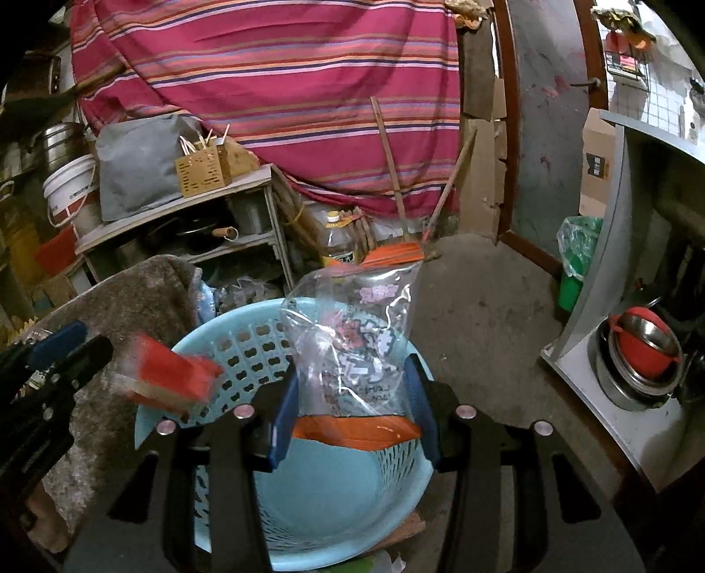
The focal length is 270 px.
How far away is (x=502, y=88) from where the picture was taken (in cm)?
93.3

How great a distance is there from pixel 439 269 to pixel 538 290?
0.488 meters

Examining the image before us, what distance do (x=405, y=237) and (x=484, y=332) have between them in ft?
2.039

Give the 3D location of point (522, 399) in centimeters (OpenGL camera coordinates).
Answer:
(50.2, -32.4, -64.5)

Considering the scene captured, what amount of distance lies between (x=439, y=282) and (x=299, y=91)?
1.015 m

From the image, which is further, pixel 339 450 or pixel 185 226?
pixel 185 226

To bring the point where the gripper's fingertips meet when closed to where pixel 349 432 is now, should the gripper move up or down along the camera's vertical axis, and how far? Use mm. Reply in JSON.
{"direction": "down", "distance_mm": 23}

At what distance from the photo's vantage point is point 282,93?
2.823 feet

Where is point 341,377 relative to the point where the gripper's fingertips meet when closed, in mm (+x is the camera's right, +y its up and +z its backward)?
(-6, -2, 14)

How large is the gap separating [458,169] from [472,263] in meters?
0.519

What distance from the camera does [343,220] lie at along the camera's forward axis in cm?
102.0

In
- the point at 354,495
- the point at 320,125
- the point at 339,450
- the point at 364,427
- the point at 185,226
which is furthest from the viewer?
the point at 320,125

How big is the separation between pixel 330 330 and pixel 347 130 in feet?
3.825

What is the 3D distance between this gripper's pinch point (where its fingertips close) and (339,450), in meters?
0.276

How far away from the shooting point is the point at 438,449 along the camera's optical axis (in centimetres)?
6.5

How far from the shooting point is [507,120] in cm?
100.6

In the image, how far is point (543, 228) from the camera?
1089 mm

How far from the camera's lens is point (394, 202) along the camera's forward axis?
1.282 m

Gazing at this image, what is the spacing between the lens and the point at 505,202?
1.249m

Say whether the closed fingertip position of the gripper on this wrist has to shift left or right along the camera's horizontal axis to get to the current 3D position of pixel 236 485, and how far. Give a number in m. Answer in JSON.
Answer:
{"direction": "left", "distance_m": 0.028}

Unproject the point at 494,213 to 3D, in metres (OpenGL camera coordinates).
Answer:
(0.795, 0.427, -1.338)

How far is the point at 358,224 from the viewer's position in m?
1.131

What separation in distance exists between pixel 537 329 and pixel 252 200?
1.102 meters

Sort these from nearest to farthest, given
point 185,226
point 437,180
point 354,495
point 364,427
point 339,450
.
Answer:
1. point 364,427
2. point 354,495
3. point 339,450
4. point 185,226
5. point 437,180

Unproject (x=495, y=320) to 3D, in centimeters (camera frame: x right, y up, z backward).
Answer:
(54.0, -11.6, -92.3)

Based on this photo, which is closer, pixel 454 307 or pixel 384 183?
pixel 454 307

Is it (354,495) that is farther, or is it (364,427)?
(354,495)
